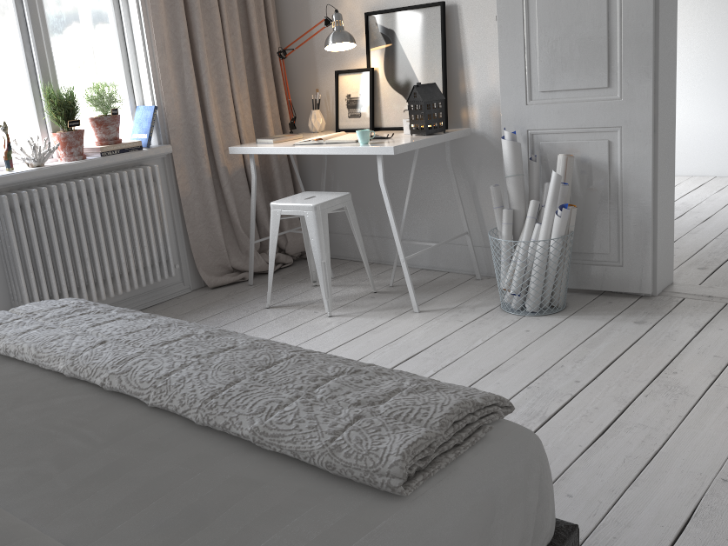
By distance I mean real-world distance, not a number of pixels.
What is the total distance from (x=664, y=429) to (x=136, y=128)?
2918mm

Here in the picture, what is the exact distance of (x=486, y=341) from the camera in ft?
10.4

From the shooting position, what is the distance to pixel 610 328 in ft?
10.5

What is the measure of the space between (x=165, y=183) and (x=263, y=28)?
3.51ft

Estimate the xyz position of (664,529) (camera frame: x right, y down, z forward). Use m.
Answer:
(0.73, 0.62, 1.89)

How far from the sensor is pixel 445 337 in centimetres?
325

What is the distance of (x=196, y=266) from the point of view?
4304mm

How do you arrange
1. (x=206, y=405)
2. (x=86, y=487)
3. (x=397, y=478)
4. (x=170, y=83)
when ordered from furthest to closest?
(x=170, y=83) > (x=206, y=405) > (x=86, y=487) > (x=397, y=478)

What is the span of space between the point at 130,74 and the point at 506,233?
2.10 meters

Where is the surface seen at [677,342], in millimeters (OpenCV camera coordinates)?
(1204, 265, 2988)

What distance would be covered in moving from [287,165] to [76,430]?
3299 millimetres

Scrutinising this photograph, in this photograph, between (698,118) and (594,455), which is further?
(698,118)

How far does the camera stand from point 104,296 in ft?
12.3

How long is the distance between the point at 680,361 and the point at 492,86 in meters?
1.63

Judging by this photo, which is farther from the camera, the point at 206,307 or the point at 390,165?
the point at 390,165

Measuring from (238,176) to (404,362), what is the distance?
5.82 ft

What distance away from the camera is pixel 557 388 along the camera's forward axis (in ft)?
8.82

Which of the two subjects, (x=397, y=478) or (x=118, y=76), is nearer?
(x=397, y=478)

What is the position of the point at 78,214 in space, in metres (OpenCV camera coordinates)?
(-1.34, -0.28, 3.59)

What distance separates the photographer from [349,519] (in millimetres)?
1099

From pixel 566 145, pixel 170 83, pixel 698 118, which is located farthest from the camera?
pixel 698 118

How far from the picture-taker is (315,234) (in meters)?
3.61

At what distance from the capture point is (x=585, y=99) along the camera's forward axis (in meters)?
3.38
